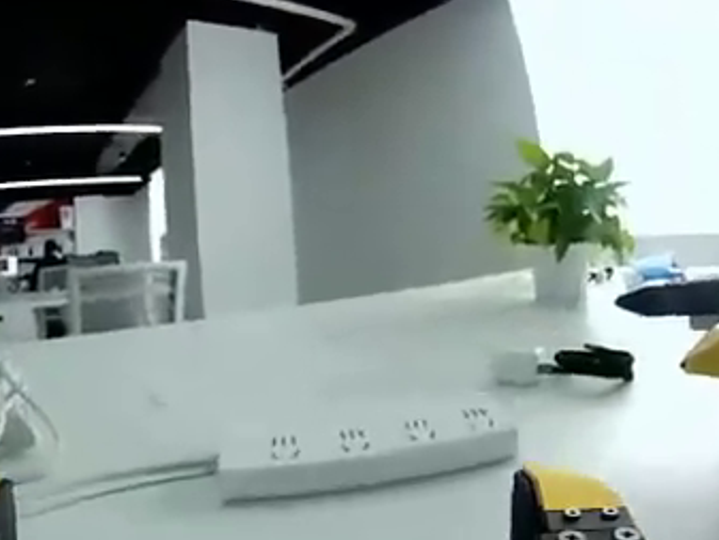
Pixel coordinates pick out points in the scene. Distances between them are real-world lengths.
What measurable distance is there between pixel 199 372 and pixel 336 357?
18.0cm

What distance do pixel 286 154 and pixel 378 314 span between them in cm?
257.1

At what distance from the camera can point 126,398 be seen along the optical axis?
42.2cm

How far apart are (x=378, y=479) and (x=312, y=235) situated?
3.363 meters

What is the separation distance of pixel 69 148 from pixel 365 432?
5369mm

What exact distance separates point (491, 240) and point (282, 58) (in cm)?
226.9

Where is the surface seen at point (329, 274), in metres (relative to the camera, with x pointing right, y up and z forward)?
(-0.230, -0.034, 3.487)

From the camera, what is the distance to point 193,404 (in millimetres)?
412

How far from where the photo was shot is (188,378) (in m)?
0.506

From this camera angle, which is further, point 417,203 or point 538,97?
point 417,203

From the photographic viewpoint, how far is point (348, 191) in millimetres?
3292

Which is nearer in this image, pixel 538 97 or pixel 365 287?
pixel 538 97

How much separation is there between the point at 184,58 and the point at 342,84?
1.181 m

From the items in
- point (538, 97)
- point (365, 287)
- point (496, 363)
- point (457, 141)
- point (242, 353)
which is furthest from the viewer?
point (365, 287)

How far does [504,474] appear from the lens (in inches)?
10.40

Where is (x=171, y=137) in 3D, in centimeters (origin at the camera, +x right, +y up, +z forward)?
(-136.3, 100.3, 305.2)

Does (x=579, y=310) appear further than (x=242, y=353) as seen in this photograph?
Yes

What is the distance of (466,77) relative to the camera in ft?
8.358

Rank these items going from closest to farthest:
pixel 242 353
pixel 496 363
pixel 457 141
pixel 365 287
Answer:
1. pixel 496 363
2. pixel 242 353
3. pixel 457 141
4. pixel 365 287

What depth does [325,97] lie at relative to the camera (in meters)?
3.360

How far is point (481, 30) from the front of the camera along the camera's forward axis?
7.956ft

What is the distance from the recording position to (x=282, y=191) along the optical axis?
3.254 metres

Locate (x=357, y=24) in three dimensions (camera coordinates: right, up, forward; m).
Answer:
(0.068, 1.812, 3.022)
